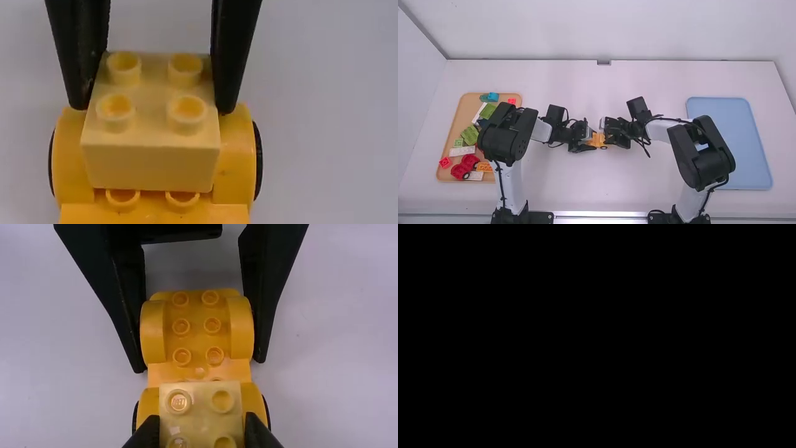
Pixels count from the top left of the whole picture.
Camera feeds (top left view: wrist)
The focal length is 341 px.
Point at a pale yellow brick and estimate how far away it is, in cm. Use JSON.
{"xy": [150, 151], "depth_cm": 7.8}
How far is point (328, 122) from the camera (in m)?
0.13
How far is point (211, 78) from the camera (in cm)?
8.9
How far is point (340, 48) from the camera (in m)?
0.16
